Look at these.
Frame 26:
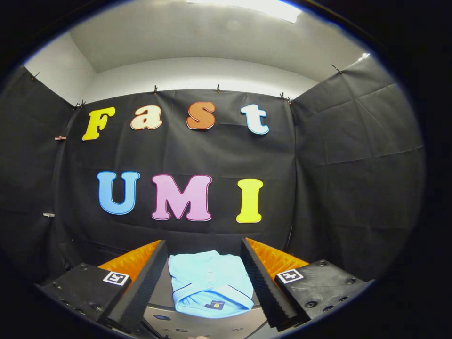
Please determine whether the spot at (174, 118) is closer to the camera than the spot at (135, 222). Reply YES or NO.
NO
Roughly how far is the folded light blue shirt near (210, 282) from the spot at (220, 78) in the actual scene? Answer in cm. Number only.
164.3
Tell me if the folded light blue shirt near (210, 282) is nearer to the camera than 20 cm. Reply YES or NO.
NO
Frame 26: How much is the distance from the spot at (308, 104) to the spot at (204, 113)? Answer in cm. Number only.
75.5
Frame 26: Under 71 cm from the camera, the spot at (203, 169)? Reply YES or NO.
NO
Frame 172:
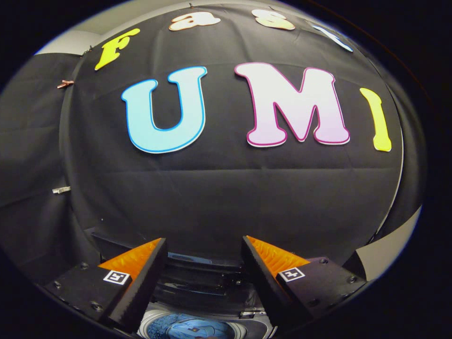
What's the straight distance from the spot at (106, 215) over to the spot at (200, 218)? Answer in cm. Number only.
46.6
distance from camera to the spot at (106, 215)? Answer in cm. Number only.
51.9
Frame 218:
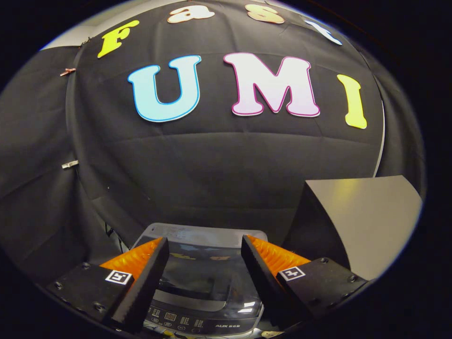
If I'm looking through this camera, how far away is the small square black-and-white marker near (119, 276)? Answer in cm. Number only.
5.0
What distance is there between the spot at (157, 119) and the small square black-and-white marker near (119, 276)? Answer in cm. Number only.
61.6
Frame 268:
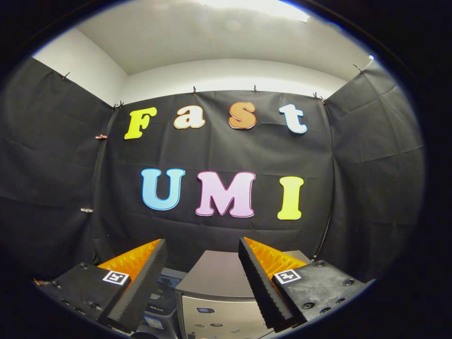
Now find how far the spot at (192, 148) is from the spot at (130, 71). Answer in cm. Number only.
209.9
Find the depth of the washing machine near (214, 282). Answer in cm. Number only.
31.0
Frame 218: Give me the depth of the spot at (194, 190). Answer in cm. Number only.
65.9
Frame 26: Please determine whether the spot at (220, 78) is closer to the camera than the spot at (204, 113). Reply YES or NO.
NO
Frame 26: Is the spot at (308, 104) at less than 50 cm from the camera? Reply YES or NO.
NO
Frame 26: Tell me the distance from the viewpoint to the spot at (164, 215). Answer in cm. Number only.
81.0
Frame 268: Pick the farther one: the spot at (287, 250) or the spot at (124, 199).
spot at (124, 199)
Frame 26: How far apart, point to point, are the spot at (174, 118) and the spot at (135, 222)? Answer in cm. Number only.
82.4
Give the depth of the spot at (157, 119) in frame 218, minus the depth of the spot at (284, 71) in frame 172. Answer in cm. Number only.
17.7
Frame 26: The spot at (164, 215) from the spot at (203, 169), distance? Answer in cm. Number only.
39.7
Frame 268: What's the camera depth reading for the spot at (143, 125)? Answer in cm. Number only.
108.7
